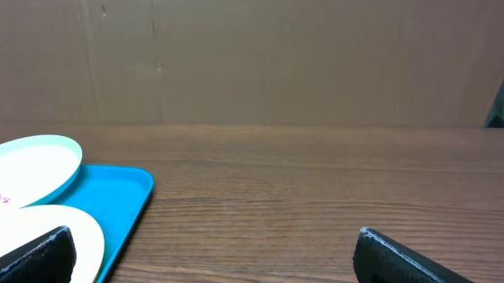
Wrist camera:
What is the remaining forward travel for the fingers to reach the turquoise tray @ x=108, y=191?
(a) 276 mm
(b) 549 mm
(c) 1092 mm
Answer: (a) 276 mm
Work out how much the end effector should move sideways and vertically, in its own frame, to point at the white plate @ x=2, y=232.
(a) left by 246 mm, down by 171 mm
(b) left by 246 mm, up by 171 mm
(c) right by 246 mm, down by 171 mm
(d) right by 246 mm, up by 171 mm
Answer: (a) left by 246 mm, down by 171 mm
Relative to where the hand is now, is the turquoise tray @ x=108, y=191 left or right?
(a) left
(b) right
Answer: (a) left
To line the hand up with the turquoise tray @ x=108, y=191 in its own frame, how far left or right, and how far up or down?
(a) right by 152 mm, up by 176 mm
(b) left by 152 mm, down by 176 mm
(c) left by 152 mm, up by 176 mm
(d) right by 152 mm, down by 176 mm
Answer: (b) left by 152 mm, down by 176 mm
